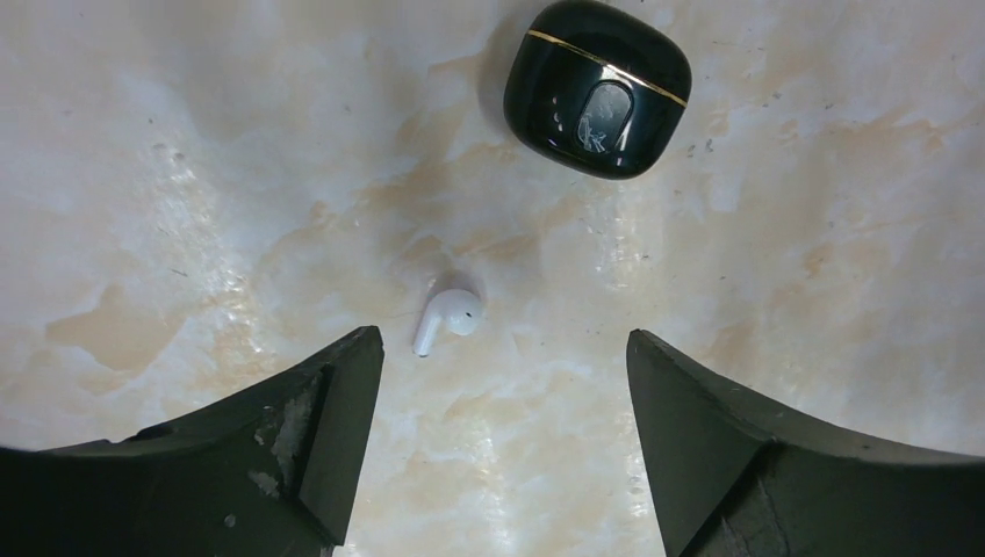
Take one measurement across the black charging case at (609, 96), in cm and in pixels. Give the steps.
Actual span ≈ 5.1 cm
Endpoints: (518, 51), (674, 129)
Span in pixels = √((674 - 518)² + (129 - 51)²) = 174 px
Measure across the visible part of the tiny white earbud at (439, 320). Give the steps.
Actual span ≈ 2.6 cm
Endpoints: (417, 332), (479, 301)
Span in pixels = √((479 - 417)² + (332 - 301)²) = 69 px
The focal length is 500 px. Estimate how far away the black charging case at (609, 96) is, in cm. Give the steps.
Distance = focal length · actual span / span in pixels = 500 · 5.1 / 174 = 14.7 cm
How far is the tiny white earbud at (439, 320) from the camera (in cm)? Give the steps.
Distance = focal length · actual span / span in pixels = 500 · 2.6 / 69 = 18.8 cm
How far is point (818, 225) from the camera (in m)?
0.198
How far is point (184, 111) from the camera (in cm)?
14.4
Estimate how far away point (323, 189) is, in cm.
16.0
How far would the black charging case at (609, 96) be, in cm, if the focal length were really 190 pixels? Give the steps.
Distance = focal length · actual span / span in pixels = 190 · 5.1 / 174 = 5.6 cm
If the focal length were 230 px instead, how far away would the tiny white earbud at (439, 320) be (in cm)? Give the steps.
Distance = focal length · actual span / span in pixels = 230 · 2.6 / 69 = 8.7 cm
